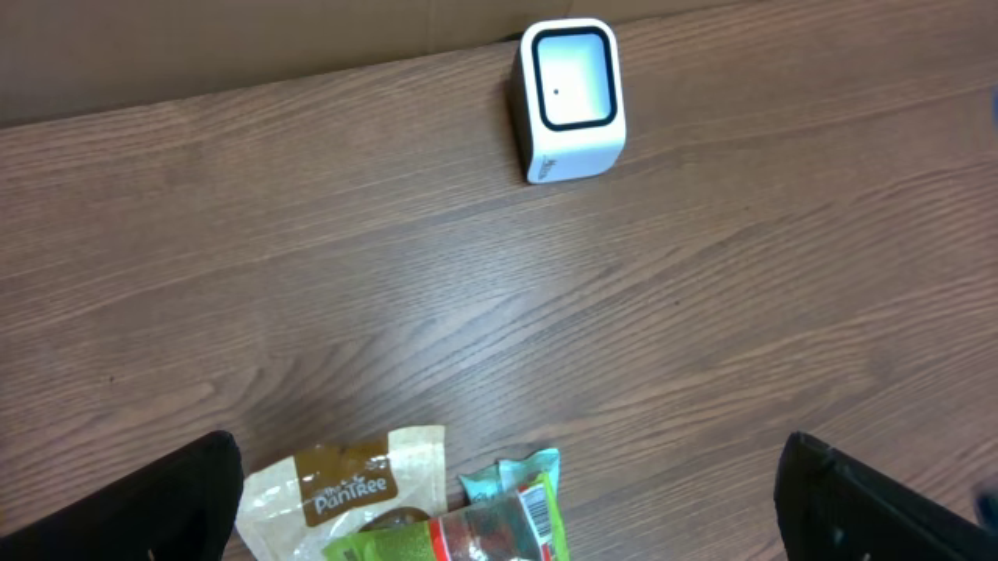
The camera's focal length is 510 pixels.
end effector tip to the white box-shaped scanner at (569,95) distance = 40.2 cm
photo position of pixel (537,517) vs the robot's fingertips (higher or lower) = lower
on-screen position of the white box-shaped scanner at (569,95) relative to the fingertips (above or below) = above
